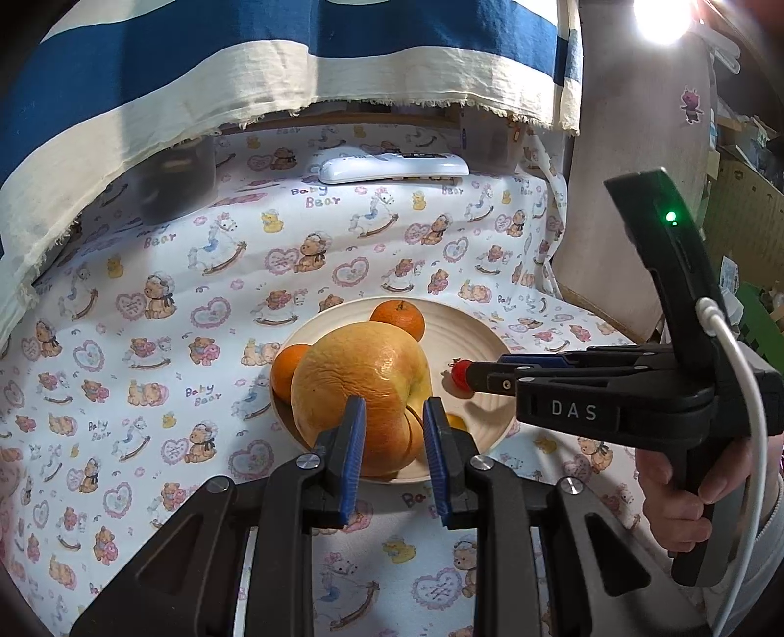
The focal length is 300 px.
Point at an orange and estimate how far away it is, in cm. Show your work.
Location: (404, 315)
Edges: (377, 306), (424, 326)
Size in pixels = √((424 - 377)² + (326 - 306)²) = 51 px
Physical size ≈ 4.5 cm
Depth = focal length × physical size / size in pixels = 300 × 4.5 / 51 = 26.5 cm
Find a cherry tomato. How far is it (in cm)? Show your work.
Location: (455, 366)
Edges: (461, 359), (461, 390)
Size in pixels = 390 - 359 = 31 px
Physical size ≈ 2.5 cm
Depth = focal length × physical size / size in pixels = 300 × 2.5 / 31 = 24.2 cm
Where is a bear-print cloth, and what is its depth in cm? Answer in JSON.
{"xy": [134, 379], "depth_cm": 20.2}
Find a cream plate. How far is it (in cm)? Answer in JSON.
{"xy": [453, 332], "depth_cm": 28.8}
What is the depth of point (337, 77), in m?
0.204
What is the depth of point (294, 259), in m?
0.230
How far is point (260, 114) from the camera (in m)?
0.118
